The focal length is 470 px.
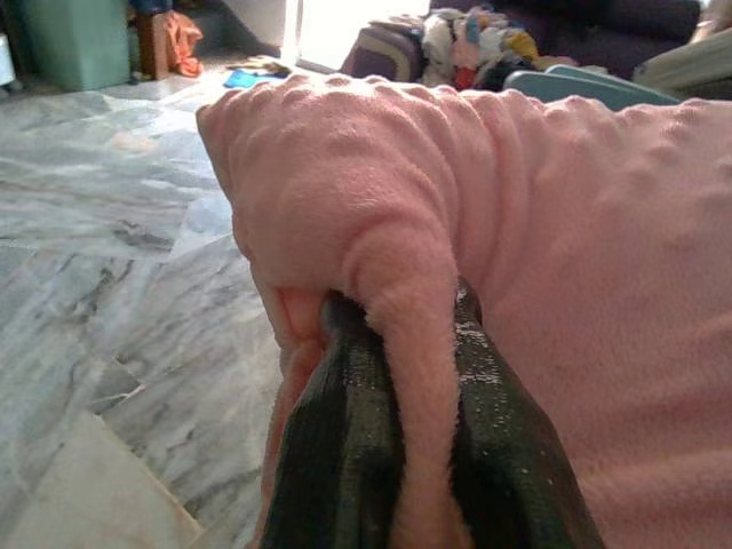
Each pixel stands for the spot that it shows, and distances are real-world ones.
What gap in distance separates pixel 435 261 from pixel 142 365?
1.06m

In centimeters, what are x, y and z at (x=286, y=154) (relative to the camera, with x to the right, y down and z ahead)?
(-1.8, -2.7, 10.1)

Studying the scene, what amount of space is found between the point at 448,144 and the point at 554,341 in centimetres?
5.5

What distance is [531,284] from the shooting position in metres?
0.11

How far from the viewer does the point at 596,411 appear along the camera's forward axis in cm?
9.3

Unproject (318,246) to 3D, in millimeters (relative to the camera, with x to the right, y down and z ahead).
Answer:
(-9, -6, 81)

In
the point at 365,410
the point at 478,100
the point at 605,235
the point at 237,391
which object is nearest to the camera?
the point at 365,410

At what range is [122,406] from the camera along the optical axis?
3.003ft

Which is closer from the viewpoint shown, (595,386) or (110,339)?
(595,386)

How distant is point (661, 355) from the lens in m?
0.10

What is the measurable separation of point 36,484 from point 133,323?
375mm

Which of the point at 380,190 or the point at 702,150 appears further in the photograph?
the point at 702,150

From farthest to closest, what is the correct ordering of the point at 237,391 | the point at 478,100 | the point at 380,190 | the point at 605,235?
the point at 237,391
the point at 478,100
the point at 605,235
the point at 380,190

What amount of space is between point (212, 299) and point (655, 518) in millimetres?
1186

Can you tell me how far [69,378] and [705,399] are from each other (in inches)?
43.28

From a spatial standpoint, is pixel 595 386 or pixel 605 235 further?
pixel 605 235

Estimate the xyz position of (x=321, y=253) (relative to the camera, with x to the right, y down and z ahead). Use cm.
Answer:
(-0.8, -0.4, 8.1)

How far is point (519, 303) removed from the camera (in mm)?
112

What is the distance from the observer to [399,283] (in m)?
0.07

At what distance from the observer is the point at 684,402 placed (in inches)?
3.60

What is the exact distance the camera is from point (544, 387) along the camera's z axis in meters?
0.10

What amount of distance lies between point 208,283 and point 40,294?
376mm

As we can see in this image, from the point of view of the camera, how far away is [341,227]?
77mm
